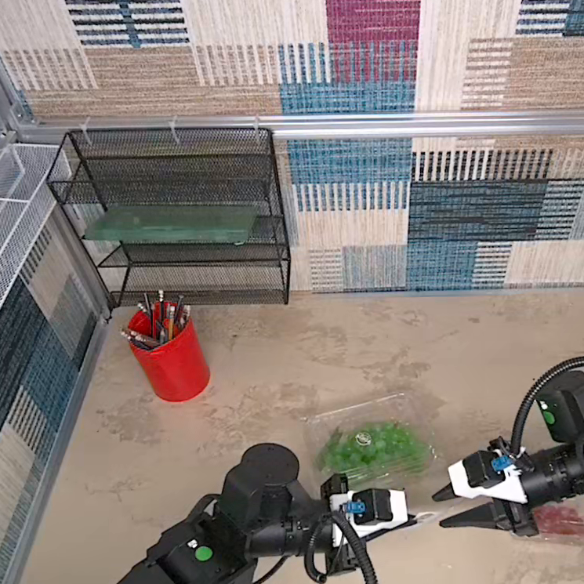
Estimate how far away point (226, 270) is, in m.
1.220
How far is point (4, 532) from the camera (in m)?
0.923
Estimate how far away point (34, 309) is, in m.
1.029
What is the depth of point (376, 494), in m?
0.564
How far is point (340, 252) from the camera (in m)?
1.197
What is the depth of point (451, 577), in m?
0.869
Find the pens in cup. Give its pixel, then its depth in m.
(159, 323), 1.008 m
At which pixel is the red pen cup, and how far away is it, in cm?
(165, 343), 97.1 cm
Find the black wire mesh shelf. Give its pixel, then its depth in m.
(157, 211), 1.092 m
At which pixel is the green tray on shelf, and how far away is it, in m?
(130, 224), 1.000 m
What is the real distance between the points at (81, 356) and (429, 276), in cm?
72.4
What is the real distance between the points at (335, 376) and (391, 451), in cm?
22.0
